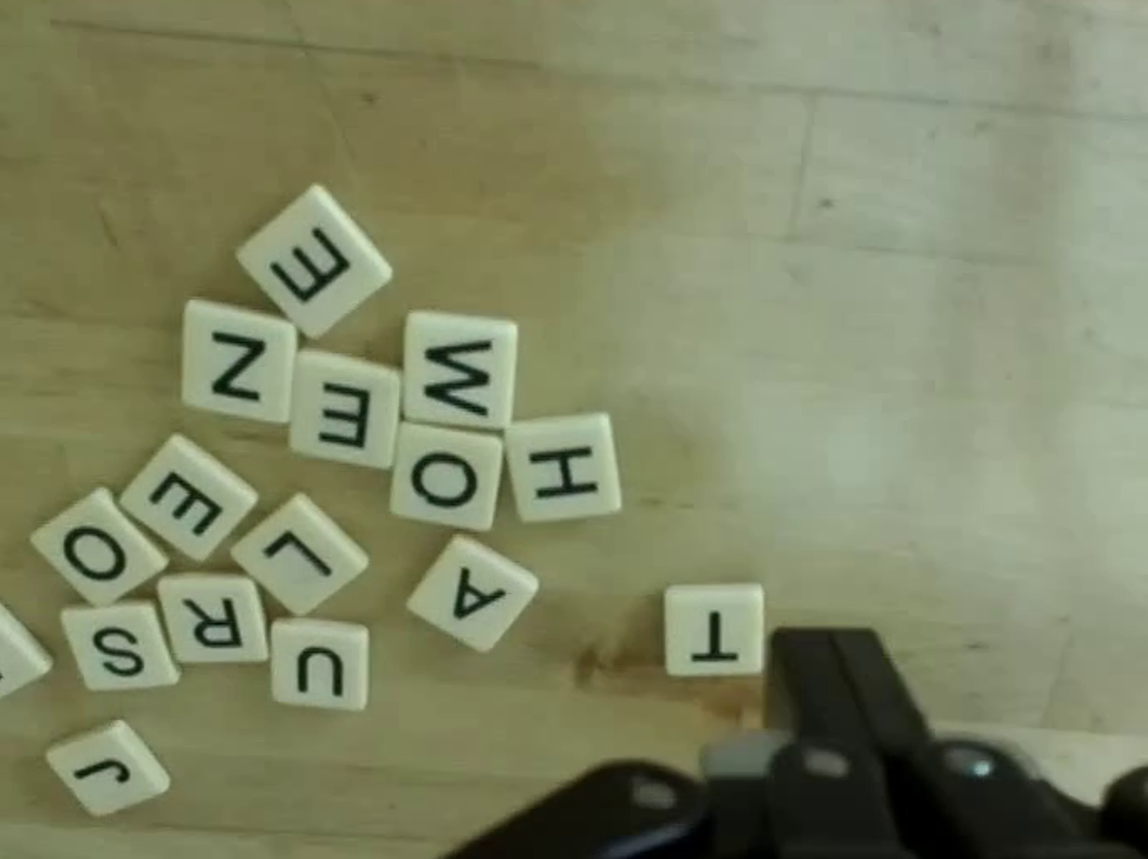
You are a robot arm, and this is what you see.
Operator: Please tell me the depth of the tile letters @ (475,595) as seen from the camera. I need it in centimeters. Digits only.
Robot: 23
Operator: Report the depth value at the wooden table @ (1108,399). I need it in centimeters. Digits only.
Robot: 21
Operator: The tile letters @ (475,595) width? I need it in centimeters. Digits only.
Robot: 2
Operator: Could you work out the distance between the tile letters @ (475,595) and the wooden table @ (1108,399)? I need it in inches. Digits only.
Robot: 5
